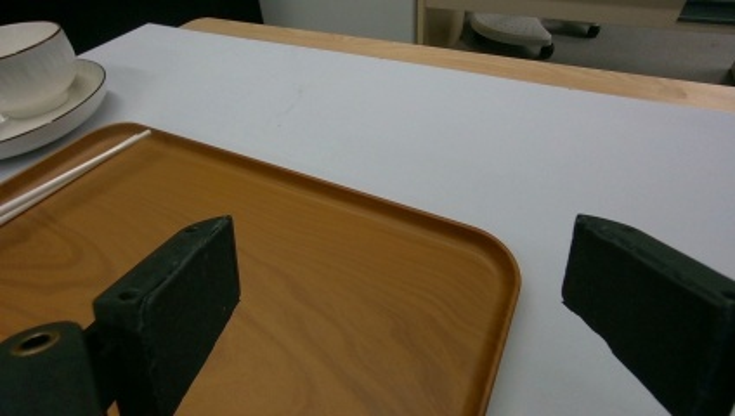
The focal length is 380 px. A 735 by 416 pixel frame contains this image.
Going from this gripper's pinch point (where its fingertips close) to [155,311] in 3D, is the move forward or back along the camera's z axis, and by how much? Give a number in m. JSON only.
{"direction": "back", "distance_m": 0.051}

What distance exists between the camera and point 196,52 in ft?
1.59

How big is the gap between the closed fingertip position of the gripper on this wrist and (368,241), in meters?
0.13

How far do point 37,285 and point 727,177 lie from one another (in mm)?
460

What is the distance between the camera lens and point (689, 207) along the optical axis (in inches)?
9.55

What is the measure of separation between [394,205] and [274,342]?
110mm

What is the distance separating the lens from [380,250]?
234 mm

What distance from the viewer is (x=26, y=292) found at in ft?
0.76

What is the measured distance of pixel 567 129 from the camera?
0.31 meters

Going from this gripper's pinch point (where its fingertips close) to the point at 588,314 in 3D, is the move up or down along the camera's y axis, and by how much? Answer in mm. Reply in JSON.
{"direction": "down", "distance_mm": 20}

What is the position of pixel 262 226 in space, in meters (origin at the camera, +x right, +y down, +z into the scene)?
(-0.071, 0.013, 0.255)

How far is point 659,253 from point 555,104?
30.4 centimetres

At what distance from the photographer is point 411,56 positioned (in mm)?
451

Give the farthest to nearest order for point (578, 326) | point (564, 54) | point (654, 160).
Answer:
point (564, 54) → point (654, 160) → point (578, 326)

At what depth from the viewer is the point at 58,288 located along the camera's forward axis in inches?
9.07

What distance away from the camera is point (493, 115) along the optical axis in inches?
13.14

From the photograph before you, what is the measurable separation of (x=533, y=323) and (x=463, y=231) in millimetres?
64

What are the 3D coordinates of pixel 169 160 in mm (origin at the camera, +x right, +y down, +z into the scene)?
(-167, -40, 318)

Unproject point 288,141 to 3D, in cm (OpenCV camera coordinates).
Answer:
(-6.8, -5.8, 32.8)

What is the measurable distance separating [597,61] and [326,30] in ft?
3.65

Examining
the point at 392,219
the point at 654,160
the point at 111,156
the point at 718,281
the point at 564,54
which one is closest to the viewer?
the point at 718,281

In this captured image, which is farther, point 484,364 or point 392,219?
point 392,219

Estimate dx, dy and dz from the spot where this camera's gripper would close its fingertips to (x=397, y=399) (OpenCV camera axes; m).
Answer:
(0.005, 0.081, 0.059)

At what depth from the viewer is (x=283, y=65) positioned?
43.8 centimetres

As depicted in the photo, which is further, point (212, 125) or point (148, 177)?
point (212, 125)

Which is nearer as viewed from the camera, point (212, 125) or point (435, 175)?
point (435, 175)

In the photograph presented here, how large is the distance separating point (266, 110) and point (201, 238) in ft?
1.03
